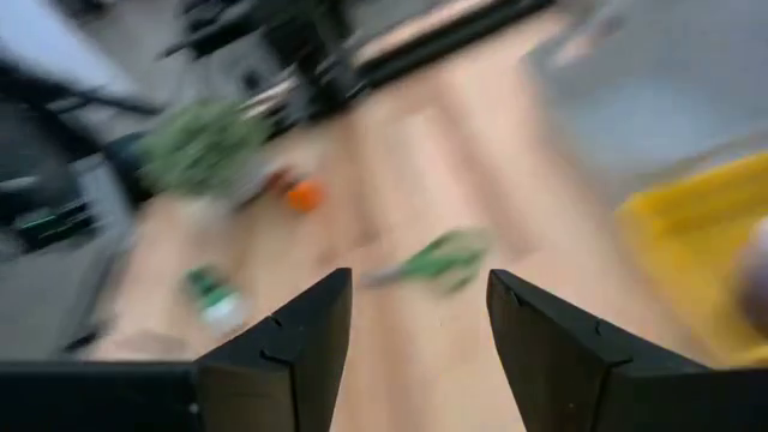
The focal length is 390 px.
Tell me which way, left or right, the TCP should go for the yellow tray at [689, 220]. Right, I think.
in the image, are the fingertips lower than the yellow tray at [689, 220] Yes.
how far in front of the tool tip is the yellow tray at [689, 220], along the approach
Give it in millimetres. About 158 mm.
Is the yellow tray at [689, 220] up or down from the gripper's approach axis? Shift down.
